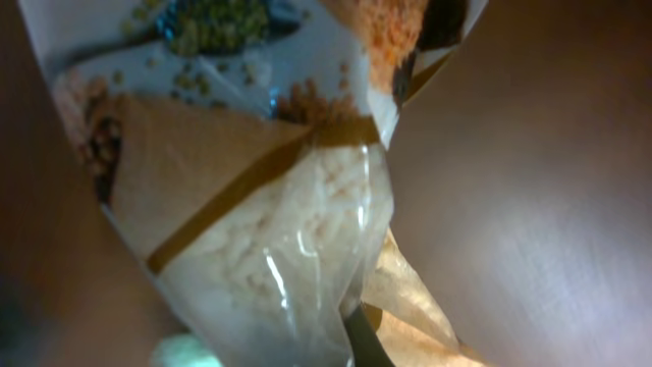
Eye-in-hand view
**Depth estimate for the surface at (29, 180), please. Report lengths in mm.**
290 mm.

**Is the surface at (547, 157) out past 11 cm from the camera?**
Yes.

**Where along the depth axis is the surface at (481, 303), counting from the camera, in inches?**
10.9 in.

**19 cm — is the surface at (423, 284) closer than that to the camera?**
No.

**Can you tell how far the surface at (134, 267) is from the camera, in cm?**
29.4 cm.

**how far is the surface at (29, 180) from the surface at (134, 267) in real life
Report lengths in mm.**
121 mm.

